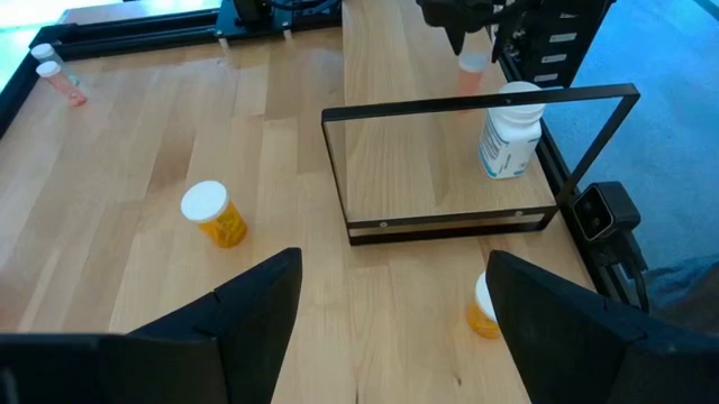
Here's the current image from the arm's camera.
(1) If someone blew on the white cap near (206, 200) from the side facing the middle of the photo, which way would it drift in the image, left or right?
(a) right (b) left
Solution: b
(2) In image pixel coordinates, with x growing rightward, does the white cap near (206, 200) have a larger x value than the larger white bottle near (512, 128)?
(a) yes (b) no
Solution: b
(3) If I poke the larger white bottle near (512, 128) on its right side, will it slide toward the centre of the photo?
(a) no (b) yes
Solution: b
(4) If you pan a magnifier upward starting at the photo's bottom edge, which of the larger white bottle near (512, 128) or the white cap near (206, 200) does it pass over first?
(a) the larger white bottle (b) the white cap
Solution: b
